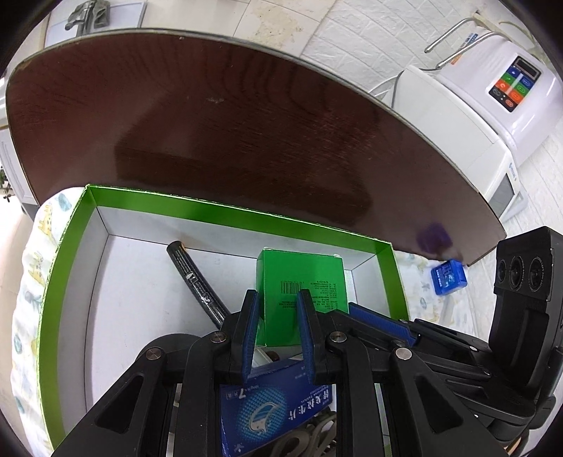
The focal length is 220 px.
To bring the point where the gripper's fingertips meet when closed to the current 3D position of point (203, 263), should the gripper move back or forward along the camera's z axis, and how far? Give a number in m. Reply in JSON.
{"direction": "forward", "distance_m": 0.064}

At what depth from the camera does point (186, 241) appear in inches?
7.37

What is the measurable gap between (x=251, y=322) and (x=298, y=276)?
0.143 feet

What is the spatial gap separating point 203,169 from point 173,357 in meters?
0.141

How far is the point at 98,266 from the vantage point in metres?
0.147

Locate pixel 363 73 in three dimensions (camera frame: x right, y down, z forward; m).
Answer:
(0.248, -0.499, 0.470)

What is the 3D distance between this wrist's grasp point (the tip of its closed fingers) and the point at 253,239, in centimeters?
7.5

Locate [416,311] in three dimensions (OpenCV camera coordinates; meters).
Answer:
(0.216, 0.113, 0.283)

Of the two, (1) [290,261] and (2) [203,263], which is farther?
(2) [203,263]

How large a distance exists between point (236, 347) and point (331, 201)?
186 mm

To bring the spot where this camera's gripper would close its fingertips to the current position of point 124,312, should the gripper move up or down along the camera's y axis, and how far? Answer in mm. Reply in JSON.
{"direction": "down", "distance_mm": 27}

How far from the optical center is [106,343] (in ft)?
0.397

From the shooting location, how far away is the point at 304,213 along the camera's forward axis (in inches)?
9.28

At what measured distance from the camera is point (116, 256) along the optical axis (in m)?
0.159

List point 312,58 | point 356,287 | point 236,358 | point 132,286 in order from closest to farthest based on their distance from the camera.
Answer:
point 236,358, point 132,286, point 356,287, point 312,58

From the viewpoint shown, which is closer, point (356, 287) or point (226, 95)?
point (226, 95)

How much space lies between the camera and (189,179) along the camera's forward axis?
16.5 cm

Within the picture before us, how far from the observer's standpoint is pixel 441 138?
0.302 metres

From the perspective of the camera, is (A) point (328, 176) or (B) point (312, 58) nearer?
(A) point (328, 176)

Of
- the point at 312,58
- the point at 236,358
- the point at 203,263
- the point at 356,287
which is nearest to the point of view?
the point at 236,358

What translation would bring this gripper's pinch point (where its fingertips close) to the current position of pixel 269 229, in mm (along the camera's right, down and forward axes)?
(-9, -44, 51)

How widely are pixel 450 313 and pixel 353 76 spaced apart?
71.1 cm

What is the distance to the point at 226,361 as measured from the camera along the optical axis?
0.216 feet

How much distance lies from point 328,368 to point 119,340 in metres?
0.167

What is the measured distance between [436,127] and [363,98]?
341 mm

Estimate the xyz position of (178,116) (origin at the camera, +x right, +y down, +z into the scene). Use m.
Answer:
(-0.067, -0.082, 0.114)

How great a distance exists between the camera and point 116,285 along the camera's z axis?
0.486 feet
